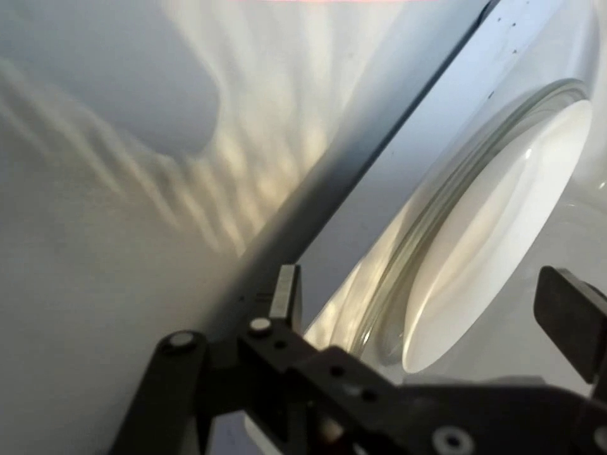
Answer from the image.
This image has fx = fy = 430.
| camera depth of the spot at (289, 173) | 19.7 cm |
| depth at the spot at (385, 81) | 21.1 cm |
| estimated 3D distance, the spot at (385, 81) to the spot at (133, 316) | 15.6 cm |
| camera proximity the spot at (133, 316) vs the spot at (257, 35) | the spot at (257, 35) |
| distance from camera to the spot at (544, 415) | 7.7 cm |
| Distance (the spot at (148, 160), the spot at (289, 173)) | 6.8 cm |
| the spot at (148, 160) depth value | 14.5 cm |
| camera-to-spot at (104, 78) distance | 12.2 cm |
